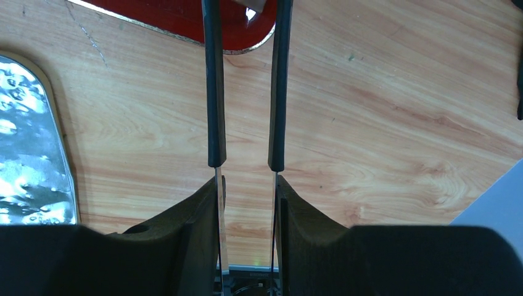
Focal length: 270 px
If a person nudged the shiny silver tray @ [37, 183] into line with the gripper, toward which side of the image would they nudge it? Right
Quick one: in the image, is the glossy red tray @ [171, 16] right of the shiny silver tray @ [37, 183] or left of it? Right
If the shiny silver tray @ [37, 183] is your reference, is the glossy red tray @ [171, 16] up or down in this image? Up
